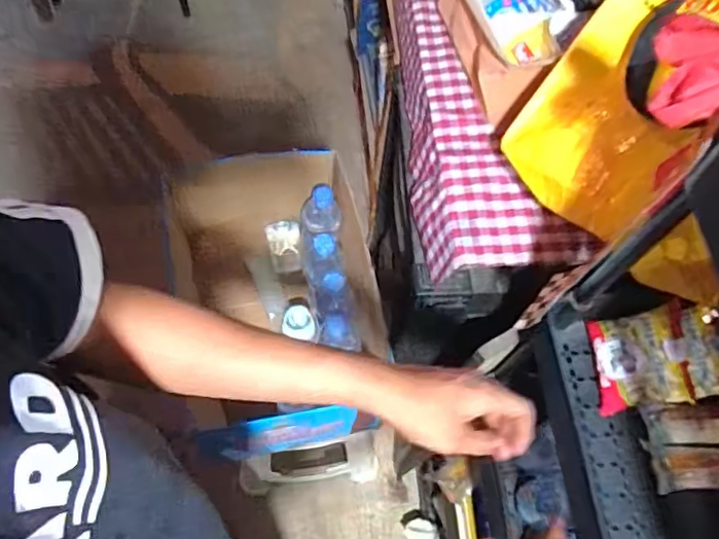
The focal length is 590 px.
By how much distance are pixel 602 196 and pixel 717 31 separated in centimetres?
20.8

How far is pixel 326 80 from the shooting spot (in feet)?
5.85

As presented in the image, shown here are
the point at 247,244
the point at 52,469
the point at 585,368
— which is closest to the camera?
the point at 52,469

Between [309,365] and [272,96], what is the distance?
4.594 ft

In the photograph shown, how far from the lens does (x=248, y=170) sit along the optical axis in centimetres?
93.5

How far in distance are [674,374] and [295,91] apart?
4.607ft

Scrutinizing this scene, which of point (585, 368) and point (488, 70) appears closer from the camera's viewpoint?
point (585, 368)

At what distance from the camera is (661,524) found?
1.886 ft

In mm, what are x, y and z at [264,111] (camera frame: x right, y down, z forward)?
(-283, -471, 1740)

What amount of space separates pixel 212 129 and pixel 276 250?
833 mm

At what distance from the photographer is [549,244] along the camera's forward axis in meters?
0.70

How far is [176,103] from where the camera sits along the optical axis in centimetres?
174.8

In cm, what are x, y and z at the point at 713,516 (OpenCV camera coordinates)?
(34.3, 24.0, 57.9)

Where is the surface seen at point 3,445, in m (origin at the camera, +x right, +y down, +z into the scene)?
(-0.151, 0.075, 0.245)

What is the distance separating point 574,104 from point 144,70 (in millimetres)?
1464

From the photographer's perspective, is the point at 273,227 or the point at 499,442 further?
the point at 273,227

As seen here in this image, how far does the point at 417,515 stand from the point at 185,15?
1.60 m

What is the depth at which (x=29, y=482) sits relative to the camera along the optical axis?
25.9 cm

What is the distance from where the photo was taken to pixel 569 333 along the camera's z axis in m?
0.65

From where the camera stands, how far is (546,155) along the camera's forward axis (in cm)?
63.7

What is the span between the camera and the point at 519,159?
0.66 metres

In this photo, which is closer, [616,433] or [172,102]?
[616,433]

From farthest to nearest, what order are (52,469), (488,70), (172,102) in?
(172,102) → (488,70) → (52,469)
